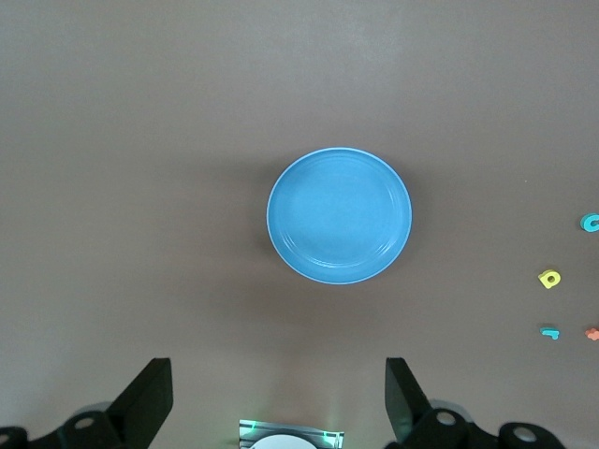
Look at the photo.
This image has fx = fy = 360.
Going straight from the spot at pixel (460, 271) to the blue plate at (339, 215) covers 8 inches.
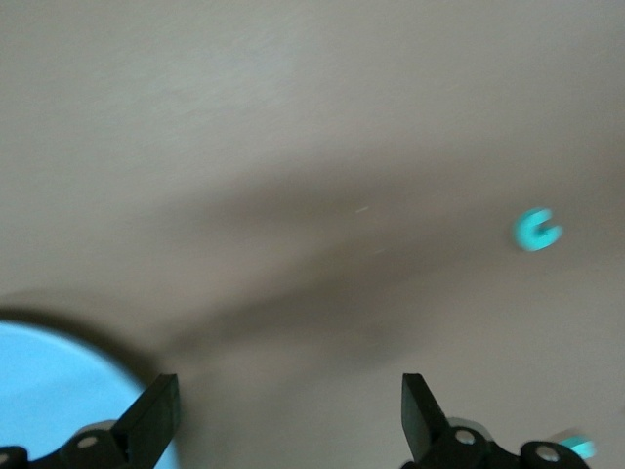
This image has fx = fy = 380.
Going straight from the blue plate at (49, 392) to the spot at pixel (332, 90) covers 10 inches.
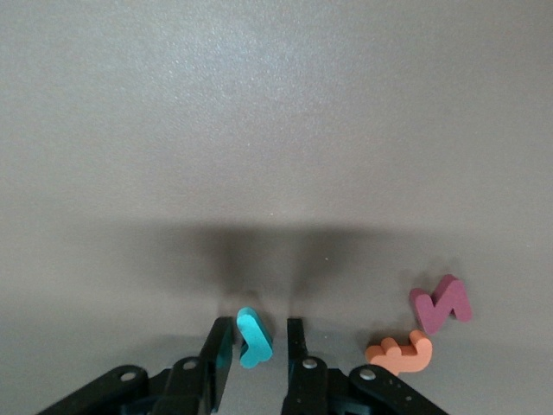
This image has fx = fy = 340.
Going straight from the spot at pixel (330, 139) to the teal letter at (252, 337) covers 4 inches.
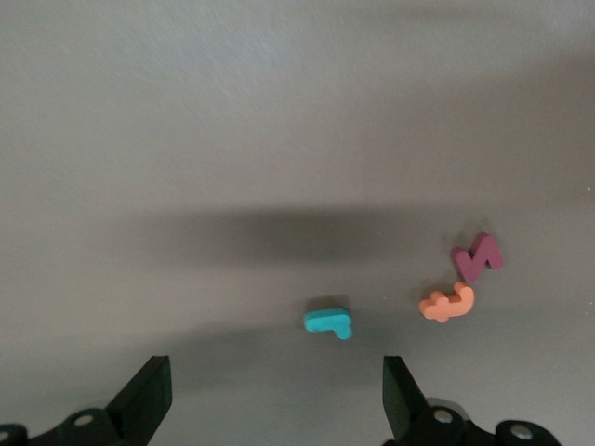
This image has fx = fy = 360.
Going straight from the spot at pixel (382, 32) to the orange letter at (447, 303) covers 6 inches.
